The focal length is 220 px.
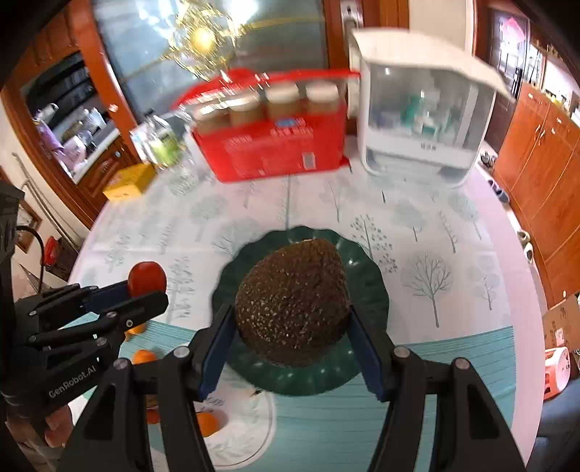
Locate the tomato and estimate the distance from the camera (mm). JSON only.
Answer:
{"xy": [148, 278], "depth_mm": 139}

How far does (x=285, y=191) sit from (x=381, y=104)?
0.251m

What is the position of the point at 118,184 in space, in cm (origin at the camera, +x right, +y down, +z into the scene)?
(-52.6, -19.9, 50.4)

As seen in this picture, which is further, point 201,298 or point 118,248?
point 118,248

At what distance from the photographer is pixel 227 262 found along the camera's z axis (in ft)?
1.183

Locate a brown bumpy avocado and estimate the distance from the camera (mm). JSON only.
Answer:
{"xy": [294, 301], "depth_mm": 100}

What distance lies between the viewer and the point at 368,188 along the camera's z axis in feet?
1.339

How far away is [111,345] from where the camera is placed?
3.07 inches

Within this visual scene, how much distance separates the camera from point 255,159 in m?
0.407

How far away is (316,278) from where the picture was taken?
104mm

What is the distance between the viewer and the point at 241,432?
216 millimetres

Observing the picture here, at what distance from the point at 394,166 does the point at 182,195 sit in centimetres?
48.5

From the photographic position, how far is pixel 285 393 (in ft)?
0.728

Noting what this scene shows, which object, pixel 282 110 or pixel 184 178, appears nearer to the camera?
pixel 282 110

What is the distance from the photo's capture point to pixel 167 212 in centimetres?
45.4

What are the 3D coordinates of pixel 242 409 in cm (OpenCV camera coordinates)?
(-6.5, 21.2, 23.5)

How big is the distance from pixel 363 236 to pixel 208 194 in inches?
13.40

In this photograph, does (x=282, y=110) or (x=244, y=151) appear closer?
(x=282, y=110)

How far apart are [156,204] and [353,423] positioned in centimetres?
59.9
